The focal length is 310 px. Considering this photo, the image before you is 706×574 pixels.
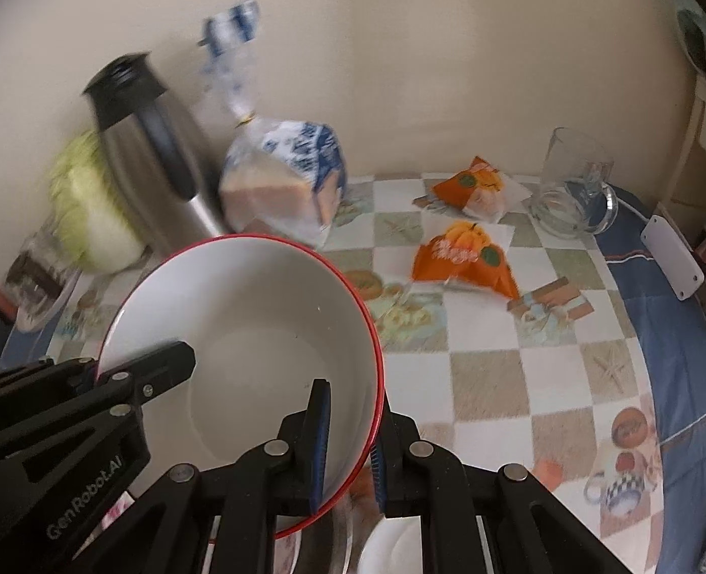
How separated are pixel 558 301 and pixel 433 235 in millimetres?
148

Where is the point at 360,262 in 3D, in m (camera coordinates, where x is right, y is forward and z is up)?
(0.008, 0.326, 0.026)

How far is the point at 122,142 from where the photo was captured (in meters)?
0.23

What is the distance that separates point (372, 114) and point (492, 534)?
0.41 metres

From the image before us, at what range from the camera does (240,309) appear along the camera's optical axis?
0.475 ft

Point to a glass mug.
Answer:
(572, 184)

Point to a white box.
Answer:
(672,259)

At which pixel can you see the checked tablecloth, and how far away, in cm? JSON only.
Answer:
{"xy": [514, 364], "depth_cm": 23.6}

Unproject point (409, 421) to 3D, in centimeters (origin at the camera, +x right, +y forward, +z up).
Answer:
(1.8, 9.1, -4.3)

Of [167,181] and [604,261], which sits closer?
[167,181]

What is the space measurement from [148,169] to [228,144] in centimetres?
15.0

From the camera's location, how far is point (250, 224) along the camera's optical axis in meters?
0.33

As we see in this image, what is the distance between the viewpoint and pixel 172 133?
20.6 centimetres

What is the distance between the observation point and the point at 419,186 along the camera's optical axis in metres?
0.40

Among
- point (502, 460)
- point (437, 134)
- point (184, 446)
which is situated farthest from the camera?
point (437, 134)

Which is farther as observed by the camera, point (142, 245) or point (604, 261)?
point (142, 245)

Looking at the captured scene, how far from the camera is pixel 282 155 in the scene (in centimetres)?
28.2

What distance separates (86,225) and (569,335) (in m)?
0.56

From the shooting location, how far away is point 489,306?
274 millimetres

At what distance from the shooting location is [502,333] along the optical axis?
0.26 m
